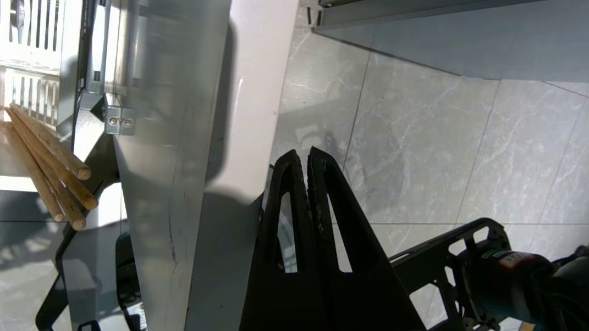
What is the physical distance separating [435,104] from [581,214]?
1287mm

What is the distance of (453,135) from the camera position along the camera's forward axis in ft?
4.36

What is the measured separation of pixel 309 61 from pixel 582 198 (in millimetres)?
1736

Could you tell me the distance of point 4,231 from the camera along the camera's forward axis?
715 millimetres

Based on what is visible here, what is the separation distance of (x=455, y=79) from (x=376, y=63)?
0.34 m

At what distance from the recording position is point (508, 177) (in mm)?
1534

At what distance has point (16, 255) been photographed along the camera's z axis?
28.88 inches

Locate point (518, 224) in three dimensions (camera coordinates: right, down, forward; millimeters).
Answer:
(1021, 271, 1663)

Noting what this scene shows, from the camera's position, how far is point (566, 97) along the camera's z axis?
5.187 feet

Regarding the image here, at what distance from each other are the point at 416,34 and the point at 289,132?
0.41 m

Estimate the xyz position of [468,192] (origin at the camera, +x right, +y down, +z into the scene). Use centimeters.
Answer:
(68.9, 10.9, 145.0)

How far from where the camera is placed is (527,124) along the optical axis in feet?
4.94

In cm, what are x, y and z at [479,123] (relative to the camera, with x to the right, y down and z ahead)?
(68.9, -15.7, 137.0)

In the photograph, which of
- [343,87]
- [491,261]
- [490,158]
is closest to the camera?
[491,261]

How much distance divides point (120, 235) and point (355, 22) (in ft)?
2.08

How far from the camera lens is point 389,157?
121.8 cm

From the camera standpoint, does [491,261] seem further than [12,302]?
No

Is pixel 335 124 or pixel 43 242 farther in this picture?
pixel 335 124

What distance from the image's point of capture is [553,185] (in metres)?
1.71

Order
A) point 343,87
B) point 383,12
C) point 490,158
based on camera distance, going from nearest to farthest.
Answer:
point 383,12, point 343,87, point 490,158

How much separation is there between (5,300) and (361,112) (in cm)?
103.1

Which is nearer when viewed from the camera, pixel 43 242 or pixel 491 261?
pixel 491 261

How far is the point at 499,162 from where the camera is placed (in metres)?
1.49
